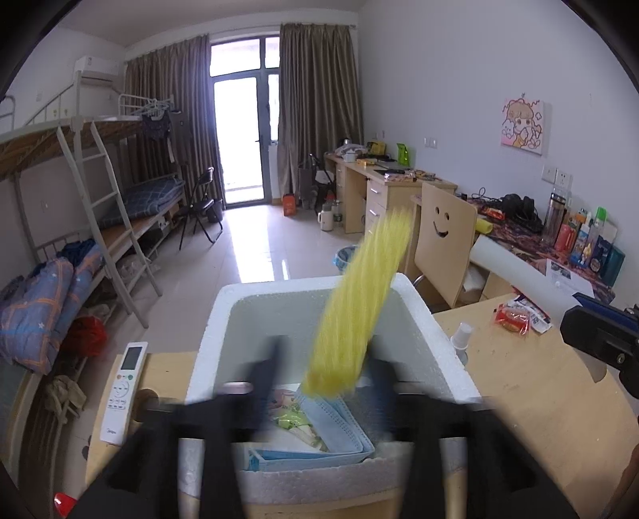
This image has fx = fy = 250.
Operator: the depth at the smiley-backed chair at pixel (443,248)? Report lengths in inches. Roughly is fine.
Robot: 34 in
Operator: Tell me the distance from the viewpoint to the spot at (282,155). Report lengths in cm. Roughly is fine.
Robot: 293 cm
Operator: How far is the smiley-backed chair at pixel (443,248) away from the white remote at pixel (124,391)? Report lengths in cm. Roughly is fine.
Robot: 102 cm
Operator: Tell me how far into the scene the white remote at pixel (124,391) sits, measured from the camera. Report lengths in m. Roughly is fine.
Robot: 0.24 m
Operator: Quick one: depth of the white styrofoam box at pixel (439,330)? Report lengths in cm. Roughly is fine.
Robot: 16 cm
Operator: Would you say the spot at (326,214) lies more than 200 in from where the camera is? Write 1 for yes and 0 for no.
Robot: 0
